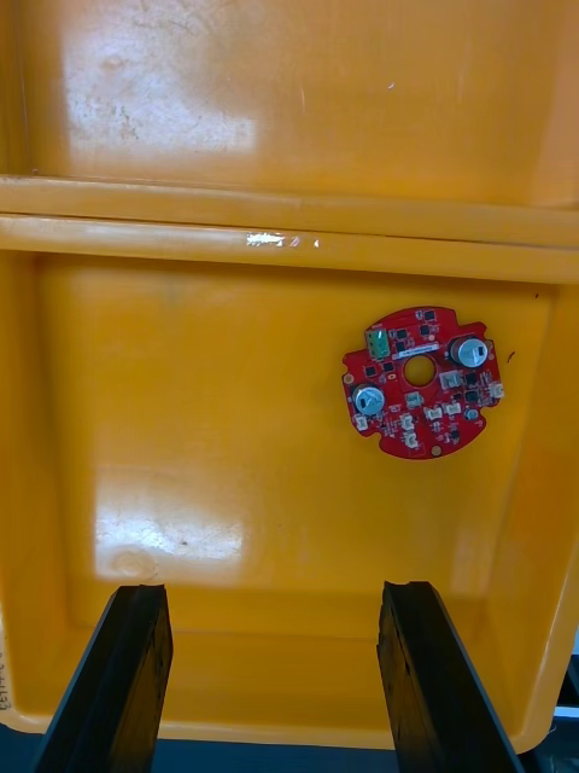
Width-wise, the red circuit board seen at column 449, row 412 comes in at 3.6 inches.
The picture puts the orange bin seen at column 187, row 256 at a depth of 8.2 inches.
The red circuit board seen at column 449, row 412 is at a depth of 11.1 inches.
